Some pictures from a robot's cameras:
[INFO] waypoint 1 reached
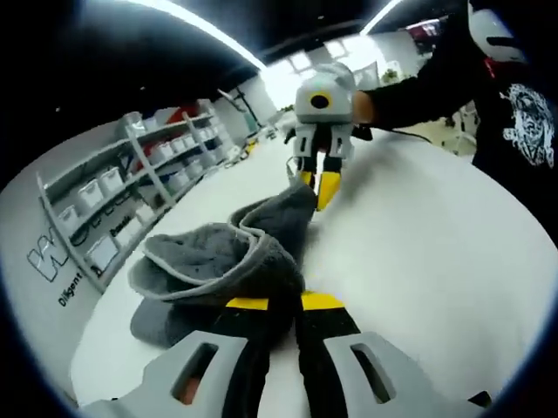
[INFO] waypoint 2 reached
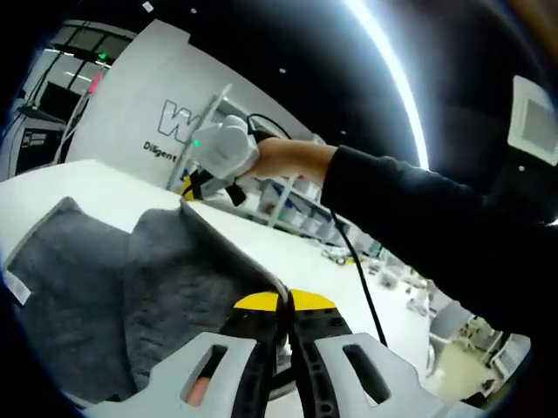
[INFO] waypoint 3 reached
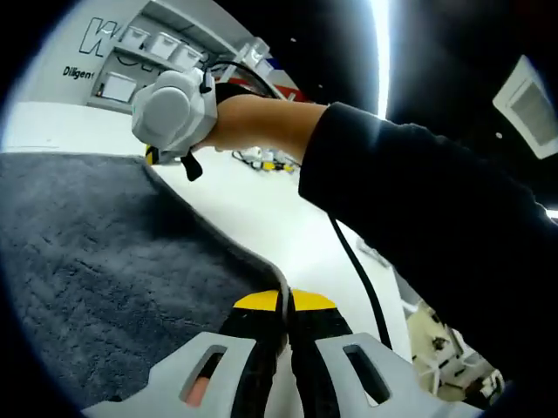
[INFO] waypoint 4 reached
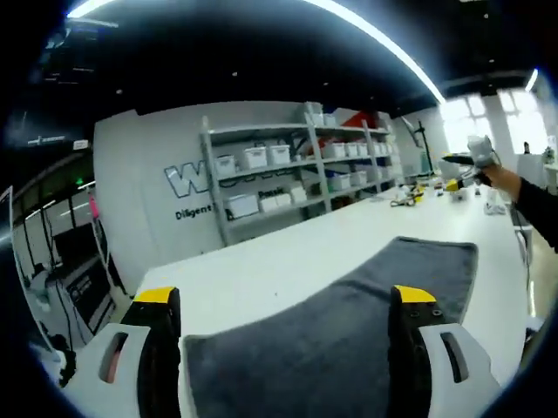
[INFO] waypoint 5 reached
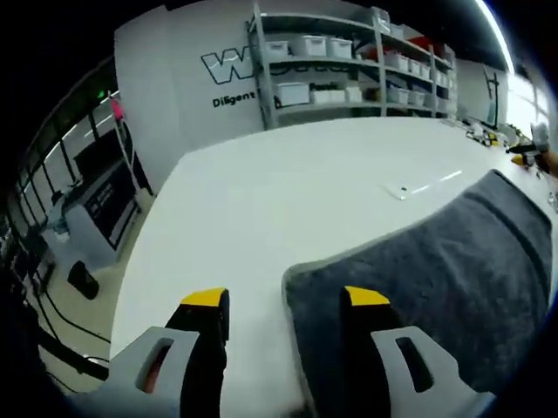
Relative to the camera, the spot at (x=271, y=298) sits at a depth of 0.16 meters.
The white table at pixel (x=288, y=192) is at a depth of 0.31 meters.
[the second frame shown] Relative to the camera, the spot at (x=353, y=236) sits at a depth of 5.03 meters.
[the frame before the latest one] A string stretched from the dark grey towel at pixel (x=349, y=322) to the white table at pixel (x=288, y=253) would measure 0.47 meters.
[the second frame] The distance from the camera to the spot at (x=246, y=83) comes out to 2.48 meters.
